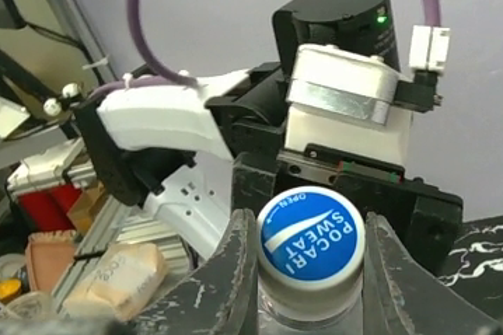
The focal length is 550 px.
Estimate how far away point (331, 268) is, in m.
0.13
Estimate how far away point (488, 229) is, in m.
0.81
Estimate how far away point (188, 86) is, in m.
0.45
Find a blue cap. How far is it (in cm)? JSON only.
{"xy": [310, 224], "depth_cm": 13.8}
